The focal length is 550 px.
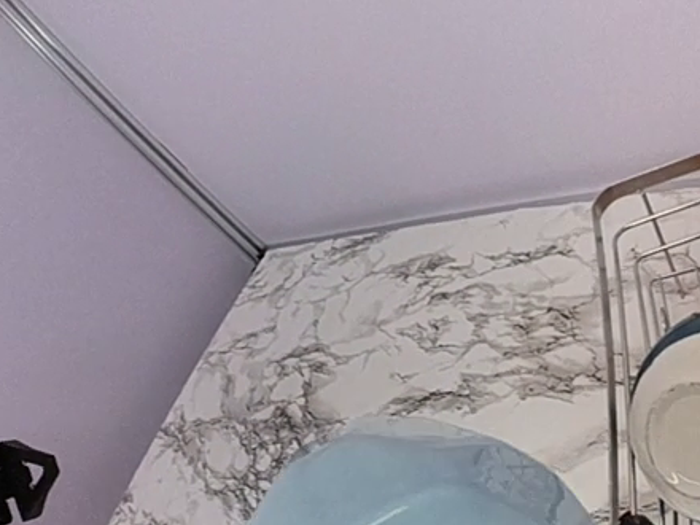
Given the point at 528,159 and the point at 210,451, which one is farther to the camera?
the point at 210,451

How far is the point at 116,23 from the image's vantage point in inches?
26.25

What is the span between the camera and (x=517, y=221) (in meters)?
0.56

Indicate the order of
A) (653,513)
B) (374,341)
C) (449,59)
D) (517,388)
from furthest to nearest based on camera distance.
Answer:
(374,341)
(449,59)
(517,388)
(653,513)

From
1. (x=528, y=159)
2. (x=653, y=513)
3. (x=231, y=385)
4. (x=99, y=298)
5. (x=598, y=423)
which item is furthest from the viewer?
(x=99, y=298)

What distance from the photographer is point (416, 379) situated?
51.0 cm

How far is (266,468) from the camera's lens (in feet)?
1.85

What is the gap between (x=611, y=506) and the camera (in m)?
0.31

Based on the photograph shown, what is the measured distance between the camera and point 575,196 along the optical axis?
0.53 meters

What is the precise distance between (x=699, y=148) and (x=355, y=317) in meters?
0.42

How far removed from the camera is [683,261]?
0.39 metres

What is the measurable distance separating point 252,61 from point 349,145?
0.16 metres

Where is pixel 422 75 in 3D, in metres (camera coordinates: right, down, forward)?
(0.070, -0.186, 0.522)

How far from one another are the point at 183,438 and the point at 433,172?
491 mm

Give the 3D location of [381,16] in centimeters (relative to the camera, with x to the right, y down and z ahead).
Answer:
(2.6, -23.2, 48.4)

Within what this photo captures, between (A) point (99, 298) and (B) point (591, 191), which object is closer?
(B) point (591, 191)

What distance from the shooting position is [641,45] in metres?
0.38

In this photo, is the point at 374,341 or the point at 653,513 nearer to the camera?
the point at 653,513

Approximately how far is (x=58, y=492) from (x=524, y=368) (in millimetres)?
725

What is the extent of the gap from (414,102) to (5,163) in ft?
2.04

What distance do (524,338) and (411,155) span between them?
0.881 feet

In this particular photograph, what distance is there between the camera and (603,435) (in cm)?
34.5

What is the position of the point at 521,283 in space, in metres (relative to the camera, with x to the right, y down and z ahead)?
(0.161, 0.020, 0.501)
